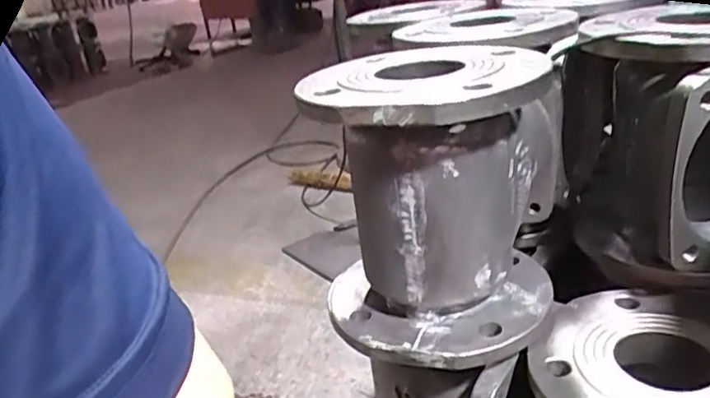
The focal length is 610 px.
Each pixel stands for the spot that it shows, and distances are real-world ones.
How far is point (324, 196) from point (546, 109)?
1.254m

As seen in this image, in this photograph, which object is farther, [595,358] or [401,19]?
[401,19]

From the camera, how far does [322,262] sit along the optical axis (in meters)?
1.358

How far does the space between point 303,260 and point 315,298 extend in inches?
4.92

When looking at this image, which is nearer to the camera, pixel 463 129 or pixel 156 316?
pixel 156 316

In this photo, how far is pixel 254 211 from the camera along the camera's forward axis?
1792 mm

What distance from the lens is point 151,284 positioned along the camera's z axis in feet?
0.751

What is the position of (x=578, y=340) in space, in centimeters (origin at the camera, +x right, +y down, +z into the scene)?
(16.3, 10.4, 44.5)

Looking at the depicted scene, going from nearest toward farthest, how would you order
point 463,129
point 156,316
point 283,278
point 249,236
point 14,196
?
point 14,196 → point 156,316 → point 463,129 → point 283,278 → point 249,236

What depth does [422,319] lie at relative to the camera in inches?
18.18

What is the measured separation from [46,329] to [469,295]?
0.323 meters

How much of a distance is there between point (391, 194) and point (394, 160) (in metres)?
0.025

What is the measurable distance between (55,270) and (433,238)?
0.275m

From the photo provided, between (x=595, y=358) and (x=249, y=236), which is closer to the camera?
(x=595, y=358)

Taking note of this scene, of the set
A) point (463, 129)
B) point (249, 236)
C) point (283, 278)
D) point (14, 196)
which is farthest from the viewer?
point (249, 236)

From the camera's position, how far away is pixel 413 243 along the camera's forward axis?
0.426 metres

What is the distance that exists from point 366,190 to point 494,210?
9.2 centimetres

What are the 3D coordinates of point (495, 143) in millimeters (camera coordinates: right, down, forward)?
(95, -38, 411)

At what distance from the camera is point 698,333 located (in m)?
0.432

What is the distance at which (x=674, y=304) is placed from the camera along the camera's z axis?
49.0 centimetres

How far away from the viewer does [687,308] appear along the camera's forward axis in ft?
1.613

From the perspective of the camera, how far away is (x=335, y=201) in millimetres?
1618

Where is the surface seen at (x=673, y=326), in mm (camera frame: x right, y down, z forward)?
(232, 93, 444)
